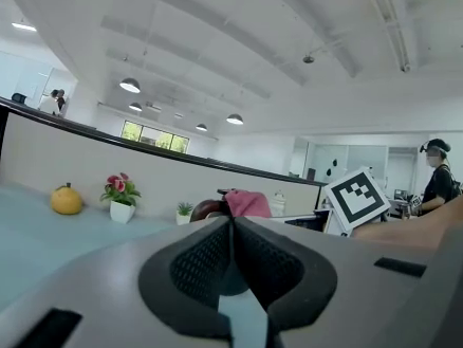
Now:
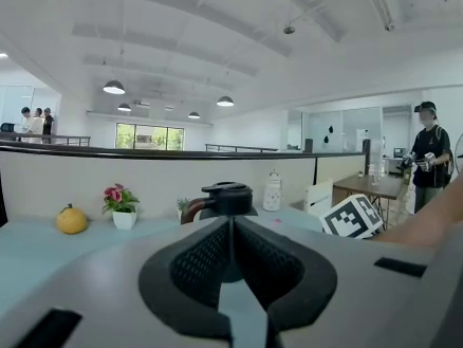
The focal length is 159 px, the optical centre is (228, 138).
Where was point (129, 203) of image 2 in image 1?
[130, 196]
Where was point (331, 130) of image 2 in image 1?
[335, 164]
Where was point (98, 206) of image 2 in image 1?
[98, 192]
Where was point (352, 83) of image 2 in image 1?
[362, 119]
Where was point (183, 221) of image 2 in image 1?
[193, 220]
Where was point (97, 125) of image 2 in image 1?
[106, 118]
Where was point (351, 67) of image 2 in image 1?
[363, 103]
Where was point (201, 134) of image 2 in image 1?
[205, 147]
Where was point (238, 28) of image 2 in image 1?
[259, 50]
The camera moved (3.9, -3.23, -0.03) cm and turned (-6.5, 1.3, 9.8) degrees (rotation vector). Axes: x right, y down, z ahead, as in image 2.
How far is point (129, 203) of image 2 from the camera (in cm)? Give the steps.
Same point in image 1: (130, 196)
Lens distortion: too large to triangulate
Estimated depth ≈ 45.4 cm
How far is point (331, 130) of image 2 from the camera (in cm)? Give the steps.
Same point in image 1: (335, 164)
Lens distortion: too large to triangulate
Estimated depth ≈ 467.6 cm
